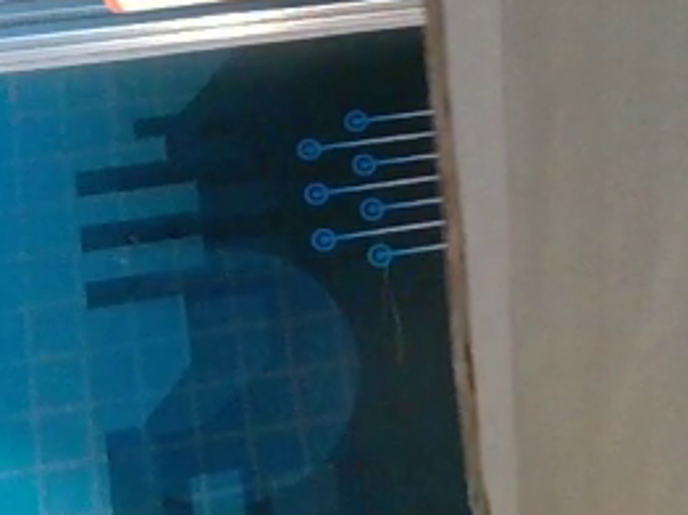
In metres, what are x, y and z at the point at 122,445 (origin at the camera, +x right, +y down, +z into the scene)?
(-0.148, 0.128, 0.728)

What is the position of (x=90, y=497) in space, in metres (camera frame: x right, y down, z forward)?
(-0.166, 0.160, 0.718)

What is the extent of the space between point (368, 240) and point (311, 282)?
0.053 metres

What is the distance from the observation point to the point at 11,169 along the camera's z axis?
31.18 inches

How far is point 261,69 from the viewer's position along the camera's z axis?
81.8 cm

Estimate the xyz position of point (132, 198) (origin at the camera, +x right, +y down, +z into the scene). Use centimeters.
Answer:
(-15.1, -4.3, 78.5)

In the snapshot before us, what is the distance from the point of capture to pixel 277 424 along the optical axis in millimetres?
732

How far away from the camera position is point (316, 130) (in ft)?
2.631

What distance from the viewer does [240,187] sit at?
0.787 meters

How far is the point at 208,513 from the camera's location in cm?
71.3

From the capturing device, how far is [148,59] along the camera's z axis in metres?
0.820

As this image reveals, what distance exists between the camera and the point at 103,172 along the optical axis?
2.596 feet

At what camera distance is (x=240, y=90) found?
0.812m
